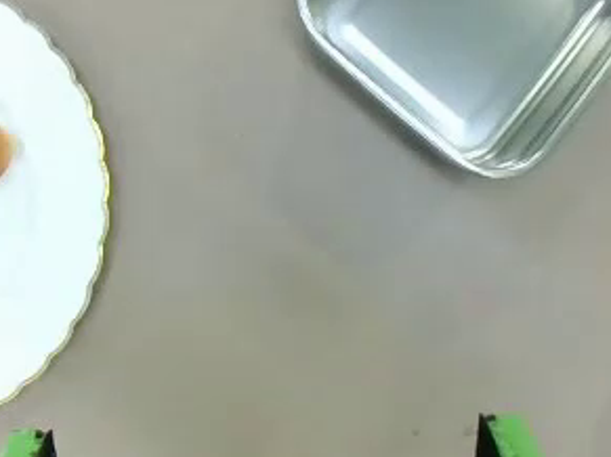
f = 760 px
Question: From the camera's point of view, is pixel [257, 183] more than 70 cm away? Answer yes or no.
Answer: No

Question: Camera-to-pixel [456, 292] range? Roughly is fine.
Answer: 36 cm.

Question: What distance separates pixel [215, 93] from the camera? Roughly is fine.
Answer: Looks like 35 cm.

